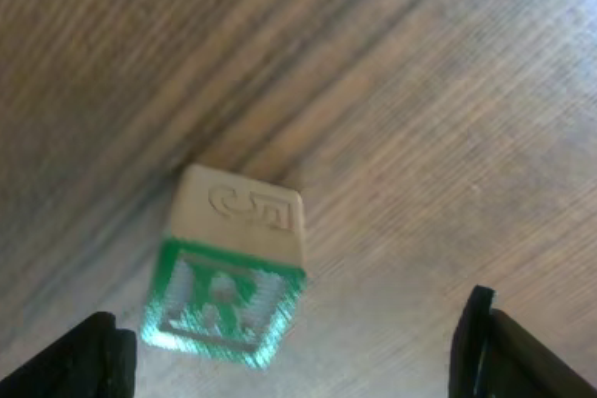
| the block located at <230, 267> span across (millimetres) | 29 |
| the block located at <230, 267> z distance from camera (millimetres) | 100 |
